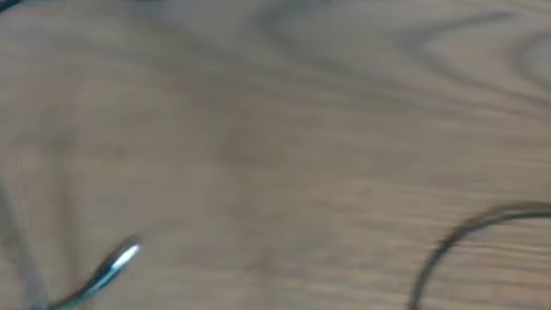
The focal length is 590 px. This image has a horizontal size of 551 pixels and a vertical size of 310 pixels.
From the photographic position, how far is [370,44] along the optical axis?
456mm

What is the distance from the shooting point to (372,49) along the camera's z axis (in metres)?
0.46

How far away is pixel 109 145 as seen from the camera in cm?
41.4

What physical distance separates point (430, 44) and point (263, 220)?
0.634 feet

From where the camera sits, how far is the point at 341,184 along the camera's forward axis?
423mm

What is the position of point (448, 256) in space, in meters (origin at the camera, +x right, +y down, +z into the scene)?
(0.127, 0.074, 0.415)

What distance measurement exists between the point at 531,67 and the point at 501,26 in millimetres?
43

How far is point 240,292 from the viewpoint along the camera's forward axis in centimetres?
39.4

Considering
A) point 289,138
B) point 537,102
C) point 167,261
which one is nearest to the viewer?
point 167,261

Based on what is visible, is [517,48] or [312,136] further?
[517,48]

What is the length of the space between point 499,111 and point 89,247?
0.32m

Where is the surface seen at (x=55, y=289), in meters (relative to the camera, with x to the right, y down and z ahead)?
(-0.135, 0.084, 0.384)

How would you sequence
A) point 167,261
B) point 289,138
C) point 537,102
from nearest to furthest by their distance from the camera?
point 167,261
point 289,138
point 537,102

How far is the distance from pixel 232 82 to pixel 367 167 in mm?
113

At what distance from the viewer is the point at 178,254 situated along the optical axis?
0.40 m

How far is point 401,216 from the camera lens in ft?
1.38

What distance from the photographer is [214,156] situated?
41.9cm

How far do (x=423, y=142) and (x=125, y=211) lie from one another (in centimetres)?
21.6

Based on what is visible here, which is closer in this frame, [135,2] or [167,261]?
[167,261]

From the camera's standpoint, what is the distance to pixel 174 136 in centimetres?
42.0

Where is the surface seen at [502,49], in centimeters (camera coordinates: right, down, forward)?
(18.6, -8.7, 46.9)

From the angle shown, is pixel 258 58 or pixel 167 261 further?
pixel 258 58

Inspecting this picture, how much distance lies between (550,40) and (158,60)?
314mm
